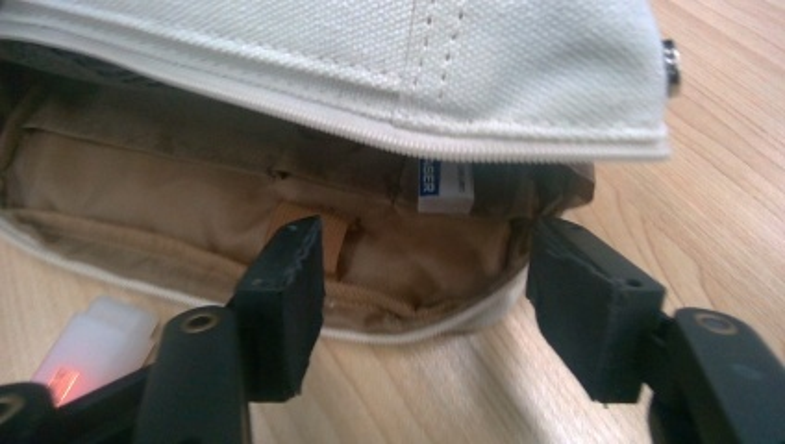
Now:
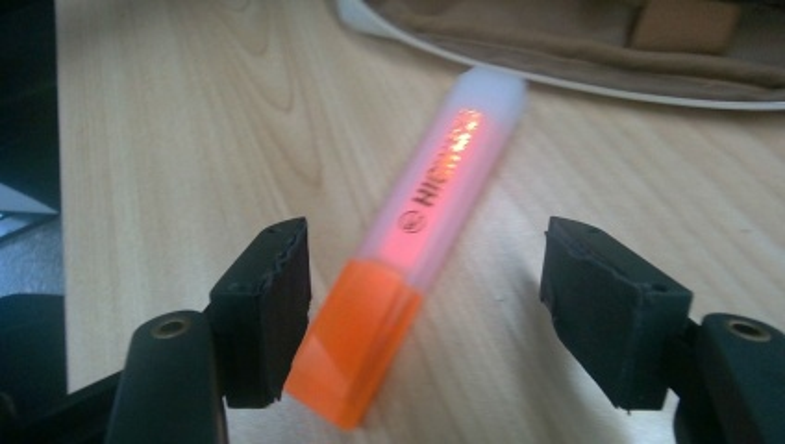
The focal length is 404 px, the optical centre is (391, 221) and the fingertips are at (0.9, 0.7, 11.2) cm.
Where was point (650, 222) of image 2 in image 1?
out of view
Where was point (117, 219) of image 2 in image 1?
out of view
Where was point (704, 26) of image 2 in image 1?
[330, 244]
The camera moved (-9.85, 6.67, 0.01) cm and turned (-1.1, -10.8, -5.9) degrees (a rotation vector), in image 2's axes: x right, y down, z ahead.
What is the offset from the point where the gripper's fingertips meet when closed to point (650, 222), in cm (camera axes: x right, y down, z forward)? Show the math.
In image 1: out of view, so can't triangulate
Depth ≈ 11.9 cm
Right of the camera = (x - centre x) × depth / focal length = (650 - 391) × 11.9 / 404 = 7.6 cm
Down from the camera = (y - centre y) × depth / focal length = (222 - 221) × 11.9 / 404 = 0.0 cm
From the fingertips = (right, down, depth) - fingertips = (7.6, 0.0, 11.9) - (0.9, 0.7, 11.2) = (6.7, -0.7, 0.7) cm
Between the fingers? no
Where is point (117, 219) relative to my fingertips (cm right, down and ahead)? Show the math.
In image 1: out of view, so can't triangulate
Depth ≈ 15.4 cm
Right of the camera ≈ -10.6 cm
Down from the camera ≈ -0.1 cm
From the fingertips = (right, down, depth) - fingertips = (-10.6, -0.1, 15.4) - (0.9, 0.7, 11.2) = (-11.5, -0.8, 4.2) cm
Between the fingers? no
